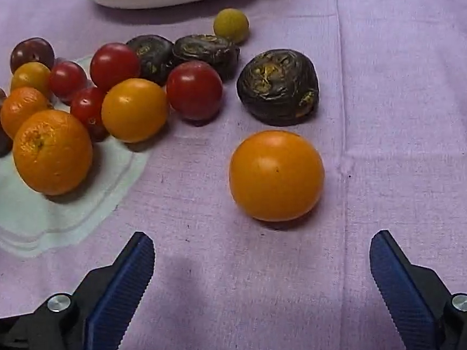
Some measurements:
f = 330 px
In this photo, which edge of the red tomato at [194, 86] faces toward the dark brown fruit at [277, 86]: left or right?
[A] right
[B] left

A

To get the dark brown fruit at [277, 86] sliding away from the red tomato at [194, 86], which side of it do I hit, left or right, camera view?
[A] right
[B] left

B

